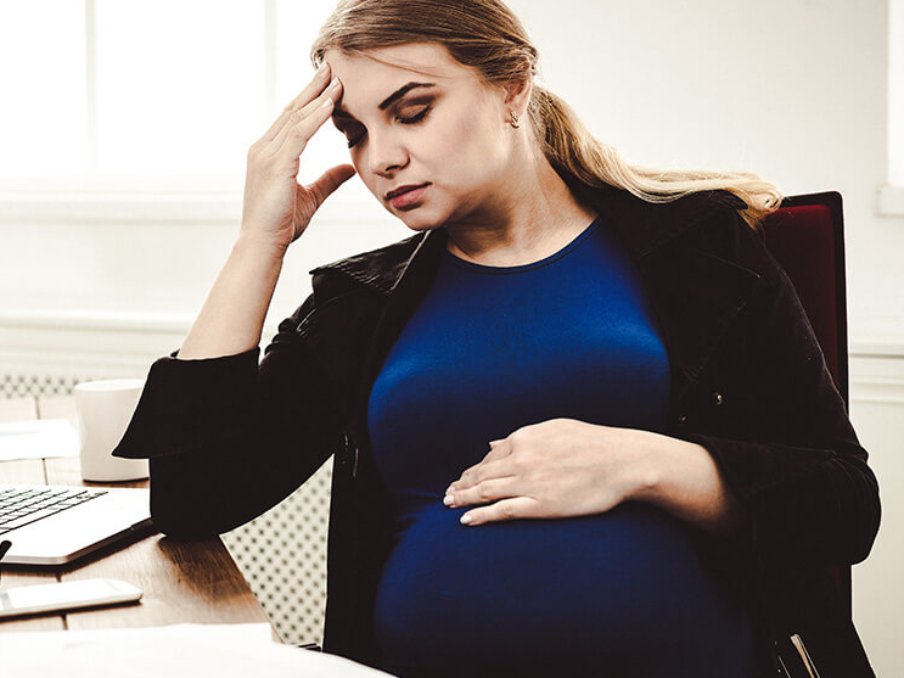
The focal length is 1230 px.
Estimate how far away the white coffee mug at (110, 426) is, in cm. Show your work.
Opposite edges: (110, 379), (110, 483)
True span ≈ 12.2 cm
Span in the image = 483 - 379 = 104 px
Distance = focal length × true span / span in the image = 1230 × 12.2 / 104 = 144.3 cm
